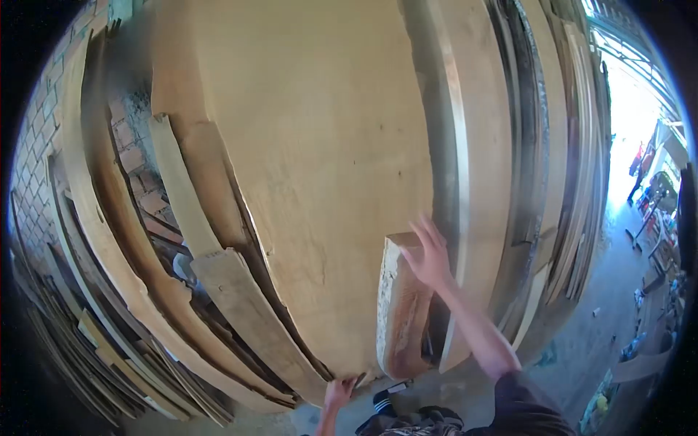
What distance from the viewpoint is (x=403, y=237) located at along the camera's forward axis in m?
0.610

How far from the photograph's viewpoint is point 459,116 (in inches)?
19.33

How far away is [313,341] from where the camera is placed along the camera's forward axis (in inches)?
29.50

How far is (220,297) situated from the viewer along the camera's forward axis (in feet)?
1.858

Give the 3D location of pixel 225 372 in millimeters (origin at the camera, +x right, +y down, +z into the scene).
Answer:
(-603, 706, 742)

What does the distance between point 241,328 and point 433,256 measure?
64.6 cm

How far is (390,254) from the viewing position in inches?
23.57

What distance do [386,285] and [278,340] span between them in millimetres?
456

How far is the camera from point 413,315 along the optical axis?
74.7cm

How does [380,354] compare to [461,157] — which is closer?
[461,157]

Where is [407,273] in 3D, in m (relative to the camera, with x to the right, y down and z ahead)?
(0.150, 0.148, 0.616)

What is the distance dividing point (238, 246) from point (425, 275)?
1.704 feet

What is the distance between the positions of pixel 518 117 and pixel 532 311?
3.603 ft

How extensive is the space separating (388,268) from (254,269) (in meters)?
0.411

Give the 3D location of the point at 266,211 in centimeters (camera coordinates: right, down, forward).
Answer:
(-19.1, -2.2, 46.3)

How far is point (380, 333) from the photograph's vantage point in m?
0.777

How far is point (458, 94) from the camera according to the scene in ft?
1.497

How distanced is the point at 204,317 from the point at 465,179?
1.011 metres

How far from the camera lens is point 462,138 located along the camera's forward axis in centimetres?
51.7
